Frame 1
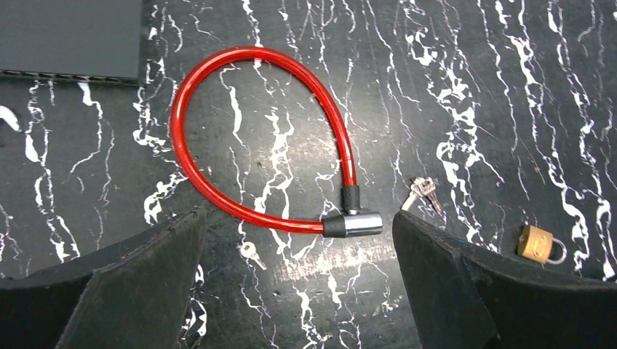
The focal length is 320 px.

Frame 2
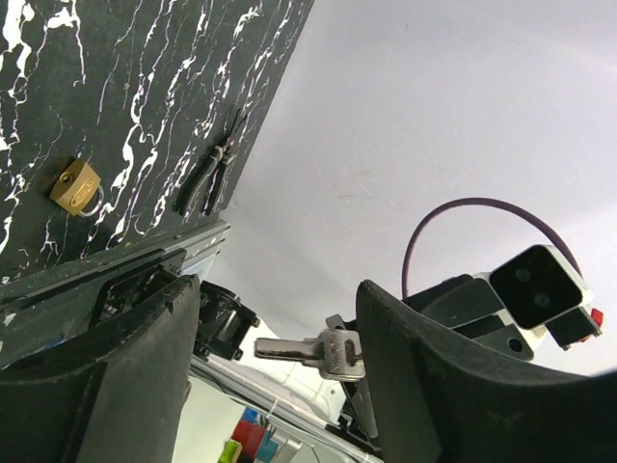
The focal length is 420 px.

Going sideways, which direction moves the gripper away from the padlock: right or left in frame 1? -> left
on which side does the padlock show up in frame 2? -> left
